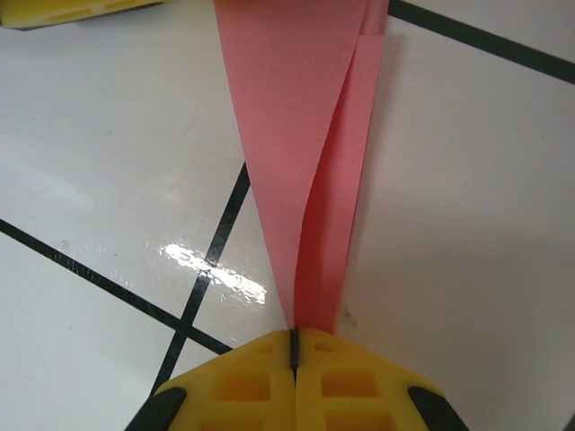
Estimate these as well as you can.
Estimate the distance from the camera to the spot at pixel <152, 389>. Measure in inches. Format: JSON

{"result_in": 4.3}

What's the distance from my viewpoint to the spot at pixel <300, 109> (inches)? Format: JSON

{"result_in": 3.3}

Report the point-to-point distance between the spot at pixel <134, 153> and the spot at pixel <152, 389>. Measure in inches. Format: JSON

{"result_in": 2.8}

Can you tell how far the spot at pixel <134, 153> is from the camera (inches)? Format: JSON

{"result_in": 4.0}

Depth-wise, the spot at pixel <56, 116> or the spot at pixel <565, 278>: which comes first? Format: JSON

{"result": "spot at pixel <565, 278>"}

